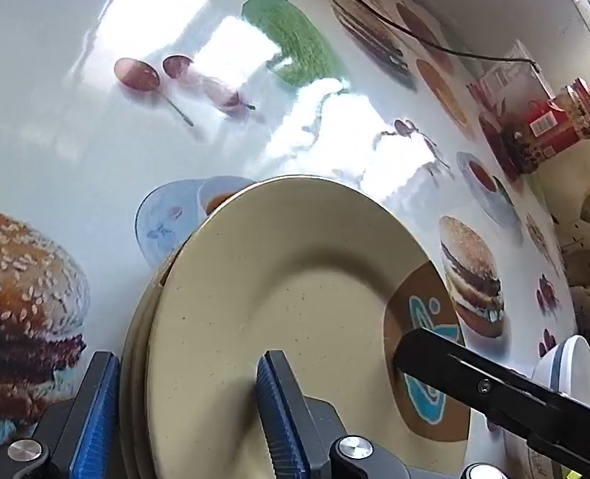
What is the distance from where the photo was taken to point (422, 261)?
18.8 centimetres

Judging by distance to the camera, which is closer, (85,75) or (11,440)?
(11,440)

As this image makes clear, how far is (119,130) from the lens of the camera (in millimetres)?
152

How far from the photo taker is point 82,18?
160 mm

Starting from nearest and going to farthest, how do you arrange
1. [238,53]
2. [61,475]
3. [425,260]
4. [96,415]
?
[61,475] < [96,415] < [425,260] < [238,53]

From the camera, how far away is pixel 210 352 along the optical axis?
11.1 centimetres

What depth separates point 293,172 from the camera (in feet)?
0.680

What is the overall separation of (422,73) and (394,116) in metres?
0.126

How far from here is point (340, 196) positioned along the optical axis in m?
0.161

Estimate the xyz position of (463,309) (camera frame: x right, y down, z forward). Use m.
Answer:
(0.111, 0.043, 0.272)

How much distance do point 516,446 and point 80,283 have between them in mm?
284

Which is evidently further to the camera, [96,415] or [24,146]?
[24,146]

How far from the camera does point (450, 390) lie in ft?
0.507

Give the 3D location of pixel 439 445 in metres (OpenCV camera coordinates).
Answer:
(0.065, 0.083, 0.166)

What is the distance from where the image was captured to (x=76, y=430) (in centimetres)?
7.5

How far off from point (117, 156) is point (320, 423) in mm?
113

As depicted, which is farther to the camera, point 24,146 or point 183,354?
point 24,146

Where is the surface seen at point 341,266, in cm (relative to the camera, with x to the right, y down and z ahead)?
(1.7, 1.0, 16.3)

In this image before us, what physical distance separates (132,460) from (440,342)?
11.8 cm

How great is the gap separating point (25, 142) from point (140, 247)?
0.054 meters

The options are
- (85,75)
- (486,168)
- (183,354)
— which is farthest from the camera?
(486,168)

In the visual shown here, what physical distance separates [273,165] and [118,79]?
7.8 centimetres

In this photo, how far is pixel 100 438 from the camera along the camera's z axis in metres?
0.083
